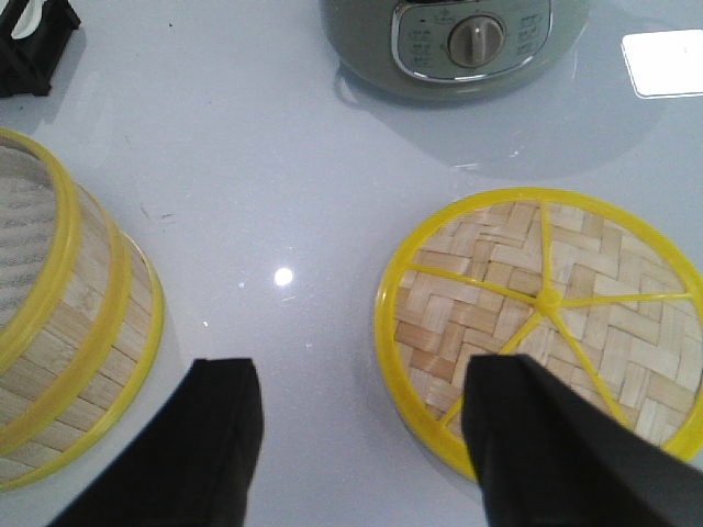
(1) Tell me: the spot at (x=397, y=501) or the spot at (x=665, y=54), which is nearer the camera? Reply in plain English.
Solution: Between the spot at (x=397, y=501) and the spot at (x=665, y=54), the one more in the foreground is the spot at (x=397, y=501).
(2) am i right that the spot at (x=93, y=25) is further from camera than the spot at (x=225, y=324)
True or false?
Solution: True.
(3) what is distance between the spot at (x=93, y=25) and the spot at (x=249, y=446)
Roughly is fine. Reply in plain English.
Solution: The actual distance between the spot at (x=93, y=25) and the spot at (x=249, y=446) is close to 66 centimetres.
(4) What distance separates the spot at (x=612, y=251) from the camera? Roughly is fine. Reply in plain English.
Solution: The spot at (x=612, y=251) sits 37 centimetres from the camera.
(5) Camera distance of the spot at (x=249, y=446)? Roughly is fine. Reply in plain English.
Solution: Looking through the camera, the spot at (x=249, y=446) is about 10 centimetres away.
